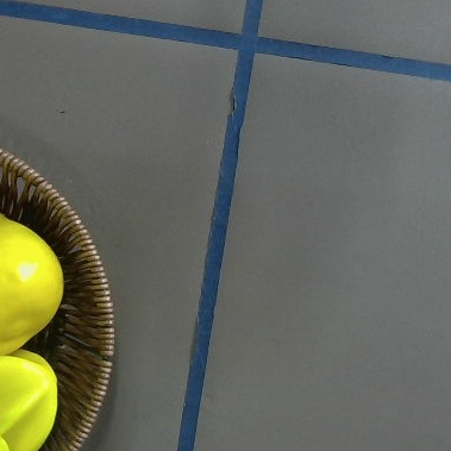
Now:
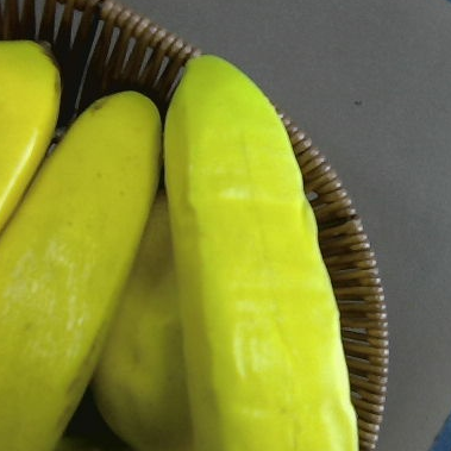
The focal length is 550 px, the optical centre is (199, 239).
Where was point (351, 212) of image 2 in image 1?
[41, 180]
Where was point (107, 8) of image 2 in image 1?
out of view
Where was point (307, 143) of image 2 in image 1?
out of view
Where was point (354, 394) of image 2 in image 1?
[91, 284]
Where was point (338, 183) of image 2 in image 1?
[26, 167]
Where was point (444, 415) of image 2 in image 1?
[199, 285]
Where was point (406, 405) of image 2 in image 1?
[170, 286]
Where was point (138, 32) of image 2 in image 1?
out of view
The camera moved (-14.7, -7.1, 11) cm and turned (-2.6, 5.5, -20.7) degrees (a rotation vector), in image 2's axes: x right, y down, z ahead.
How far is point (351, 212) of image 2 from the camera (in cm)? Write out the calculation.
Match in image 1: (41, 180)
Lens distortion: small
Without the rotation = (41, 180) rotated by (2.6, -5.5, 20.7) degrees = (19, 89)
Parallax in x = 19 - 351 = -332 px
Pixels from centre = 19 - 199 = -180 px
Depth = (focal length * move right - pixels from centre * move ahead) / parallax = (550 * (-14.7) - (-180) * 11) / (-332) = (-8085 - (-1980)) / (-332) = -6105 / (-332) = 18.4 cm
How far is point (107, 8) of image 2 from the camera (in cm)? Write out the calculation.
Match in image 1: out of view, so can't triangulate
Depth by eye ≈ 17.1 cm
